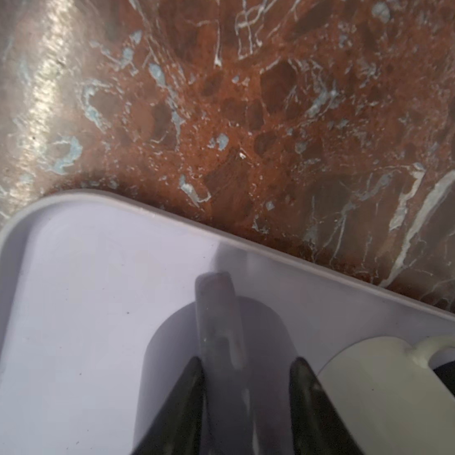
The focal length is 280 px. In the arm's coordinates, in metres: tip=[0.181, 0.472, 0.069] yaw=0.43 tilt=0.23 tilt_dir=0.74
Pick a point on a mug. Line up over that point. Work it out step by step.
Mug: at (401, 414)
Going straight down, the gripper lands at: (217, 272)
Gap right in the image ≈ 0.089 m
Gap up in the image ≈ -0.067 m
Image right, in the arm's axes = (cos(yaw), sin(yaw)) = (cos(0.43), sin(0.43)) = (0.909, 0.417)
Image up, in the arm's axes = (-sin(yaw), cos(yaw)) = (-0.417, 0.909)
Move = gap right × image right + gap up × image up = 0.089 × (0.909, 0.417) + (-0.067) × (-0.417, 0.909) = (0.109, -0.024) m
New position = tip + move = (0.181, 0.472) + (0.109, -0.024) = (0.290, 0.448) m
Length of the move = √(0.109² + (-0.024)²) = 0.112 m
Already lined up (within 0.02 m)? 0.112 ≥ 0.02, so no
